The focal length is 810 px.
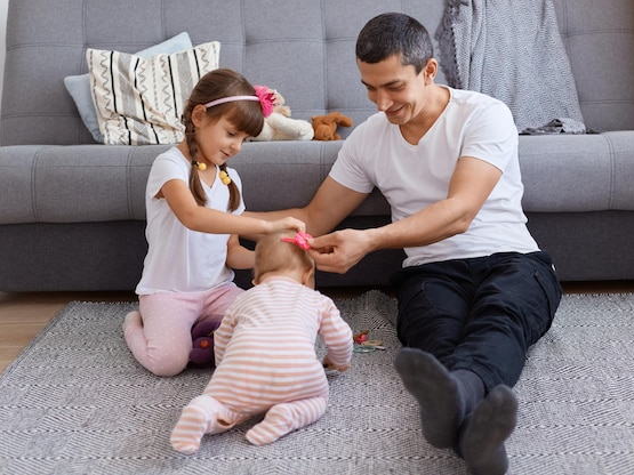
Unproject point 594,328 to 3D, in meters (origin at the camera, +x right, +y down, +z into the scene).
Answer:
(0.72, 0.24, 2.11)

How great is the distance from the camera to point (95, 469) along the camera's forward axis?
4.80ft

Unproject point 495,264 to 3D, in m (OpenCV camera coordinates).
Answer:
(0.42, 0.06, 1.93)

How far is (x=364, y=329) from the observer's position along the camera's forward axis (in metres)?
2.16

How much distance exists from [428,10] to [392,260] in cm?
109

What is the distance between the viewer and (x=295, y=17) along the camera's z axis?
118 inches

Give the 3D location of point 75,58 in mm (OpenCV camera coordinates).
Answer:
(-876, -650, 2964)

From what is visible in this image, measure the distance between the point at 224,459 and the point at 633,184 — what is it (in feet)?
4.70

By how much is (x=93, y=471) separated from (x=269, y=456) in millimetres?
315

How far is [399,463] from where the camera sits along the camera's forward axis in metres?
1.46

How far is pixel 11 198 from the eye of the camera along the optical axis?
91.8 inches

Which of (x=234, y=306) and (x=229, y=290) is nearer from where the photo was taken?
(x=234, y=306)

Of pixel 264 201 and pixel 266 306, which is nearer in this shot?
pixel 266 306

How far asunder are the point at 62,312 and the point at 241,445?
1.04 m

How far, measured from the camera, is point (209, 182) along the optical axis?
6.62 feet

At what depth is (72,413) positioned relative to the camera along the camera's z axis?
170cm

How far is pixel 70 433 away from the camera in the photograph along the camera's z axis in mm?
1614

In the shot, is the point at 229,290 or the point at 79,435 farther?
the point at 229,290

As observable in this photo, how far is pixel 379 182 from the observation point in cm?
213

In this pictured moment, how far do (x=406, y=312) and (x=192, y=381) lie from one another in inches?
20.4

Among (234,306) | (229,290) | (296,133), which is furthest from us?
(296,133)

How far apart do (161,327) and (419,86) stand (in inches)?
32.9

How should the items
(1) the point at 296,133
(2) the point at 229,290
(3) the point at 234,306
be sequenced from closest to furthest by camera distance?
(3) the point at 234,306, (2) the point at 229,290, (1) the point at 296,133
